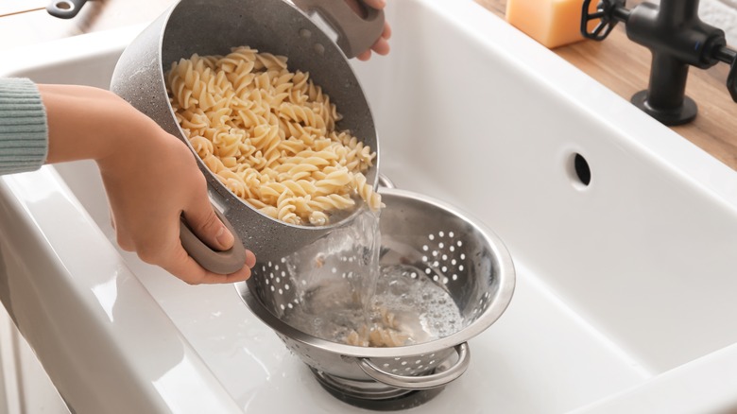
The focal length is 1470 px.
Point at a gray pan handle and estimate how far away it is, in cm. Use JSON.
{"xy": [211, 254], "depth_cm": 100.0}
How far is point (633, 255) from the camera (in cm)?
122.3
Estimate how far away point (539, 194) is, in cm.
132.1
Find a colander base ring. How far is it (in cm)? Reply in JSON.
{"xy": [373, 393], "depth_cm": 119.8}
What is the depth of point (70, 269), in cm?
103.0
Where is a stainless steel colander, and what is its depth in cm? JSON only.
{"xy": [433, 262], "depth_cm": 129.1}
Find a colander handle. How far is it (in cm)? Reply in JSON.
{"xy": [419, 378], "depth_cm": 108.9}
